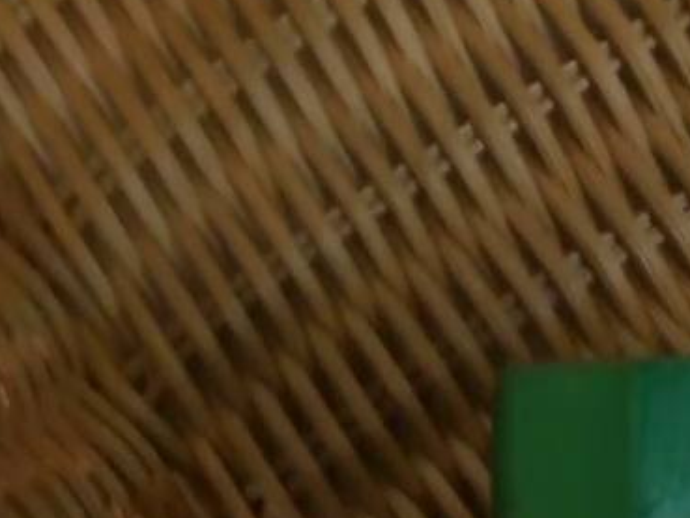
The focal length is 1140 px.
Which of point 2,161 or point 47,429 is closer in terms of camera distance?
point 47,429

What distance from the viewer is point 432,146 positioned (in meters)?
0.162

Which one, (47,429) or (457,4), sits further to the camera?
(457,4)

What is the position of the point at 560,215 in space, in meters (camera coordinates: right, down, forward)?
(0.029, -0.006, 0.160)

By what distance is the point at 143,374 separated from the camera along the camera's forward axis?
0.154 metres

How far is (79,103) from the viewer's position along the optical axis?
0.159 metres

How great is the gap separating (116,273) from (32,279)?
11 mm

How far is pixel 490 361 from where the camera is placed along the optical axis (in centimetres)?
15.7

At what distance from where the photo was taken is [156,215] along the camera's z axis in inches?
6.20

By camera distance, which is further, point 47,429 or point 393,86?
point 393,86

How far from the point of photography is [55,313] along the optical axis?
6.04 inches

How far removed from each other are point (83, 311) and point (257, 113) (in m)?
0.036

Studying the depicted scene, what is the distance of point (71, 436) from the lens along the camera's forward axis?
14.0 cm

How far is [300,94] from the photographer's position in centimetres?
16.0

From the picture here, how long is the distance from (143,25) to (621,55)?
6.6cm

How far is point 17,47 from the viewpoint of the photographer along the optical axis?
160mm

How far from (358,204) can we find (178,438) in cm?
4.0

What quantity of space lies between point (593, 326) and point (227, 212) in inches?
2.06

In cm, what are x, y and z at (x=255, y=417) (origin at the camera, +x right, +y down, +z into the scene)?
(-1.2, 2.2, 15.5)

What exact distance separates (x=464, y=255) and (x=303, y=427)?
0.032 metres

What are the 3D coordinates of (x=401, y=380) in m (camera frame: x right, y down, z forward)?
(0.008, 0.017, 0.156)
